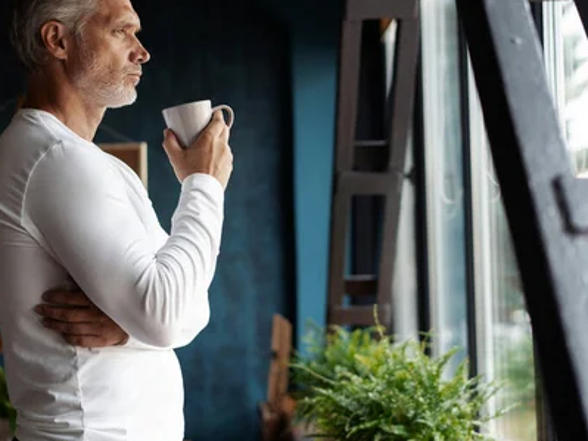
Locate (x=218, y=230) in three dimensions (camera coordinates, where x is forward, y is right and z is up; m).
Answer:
(1.21, -0.09, -0.01)

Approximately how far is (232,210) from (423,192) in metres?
1.52

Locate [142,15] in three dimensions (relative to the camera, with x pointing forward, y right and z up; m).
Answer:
(5.23, -0.81, 1.09)

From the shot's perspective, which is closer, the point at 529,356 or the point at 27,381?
the point at 27,381

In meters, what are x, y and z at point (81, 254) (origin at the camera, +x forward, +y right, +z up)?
(1.11, -0.24, -0.04)

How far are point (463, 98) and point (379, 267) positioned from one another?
2.87 ft

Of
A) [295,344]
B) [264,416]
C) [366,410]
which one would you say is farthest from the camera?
[295,344]

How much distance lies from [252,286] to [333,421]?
2.81 meters

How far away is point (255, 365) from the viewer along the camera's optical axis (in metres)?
5.24

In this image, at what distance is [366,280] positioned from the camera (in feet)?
12.8

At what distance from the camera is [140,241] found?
113 cm

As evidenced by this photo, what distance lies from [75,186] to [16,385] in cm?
28

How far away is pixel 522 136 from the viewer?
0.69 meters

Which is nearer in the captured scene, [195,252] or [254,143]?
[195,252]

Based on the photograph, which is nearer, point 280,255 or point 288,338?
point 288,338

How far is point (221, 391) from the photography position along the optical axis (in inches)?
205

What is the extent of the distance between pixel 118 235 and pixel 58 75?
304 mm

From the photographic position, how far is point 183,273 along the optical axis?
44.3 inches

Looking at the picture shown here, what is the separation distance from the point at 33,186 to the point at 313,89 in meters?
4.04

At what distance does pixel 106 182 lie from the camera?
3.73 feet

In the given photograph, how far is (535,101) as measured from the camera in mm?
712

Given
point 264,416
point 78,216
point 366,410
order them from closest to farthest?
point 78,216 → point 366,410 → point 264,416

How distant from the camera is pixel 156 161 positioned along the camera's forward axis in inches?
204
